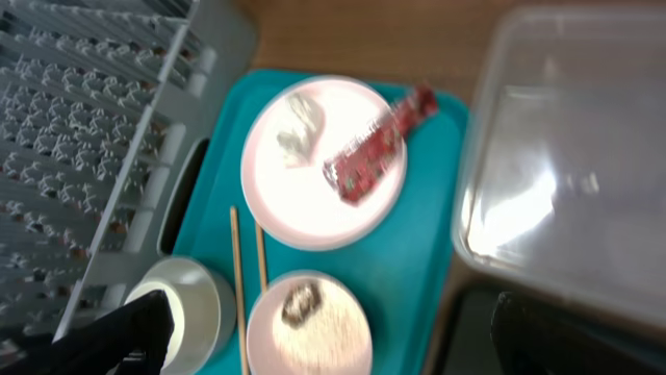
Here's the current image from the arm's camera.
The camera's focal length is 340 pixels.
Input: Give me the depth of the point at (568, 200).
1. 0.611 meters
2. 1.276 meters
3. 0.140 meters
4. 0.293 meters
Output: 4
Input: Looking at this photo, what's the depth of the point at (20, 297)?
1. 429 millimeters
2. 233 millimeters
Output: 1
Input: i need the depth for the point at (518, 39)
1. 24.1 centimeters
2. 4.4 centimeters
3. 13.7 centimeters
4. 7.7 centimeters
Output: 1
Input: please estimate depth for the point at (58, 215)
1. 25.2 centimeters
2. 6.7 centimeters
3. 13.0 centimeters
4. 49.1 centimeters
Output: 4
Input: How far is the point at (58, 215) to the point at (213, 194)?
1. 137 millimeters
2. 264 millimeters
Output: 2
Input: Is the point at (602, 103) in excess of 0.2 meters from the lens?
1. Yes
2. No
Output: 1
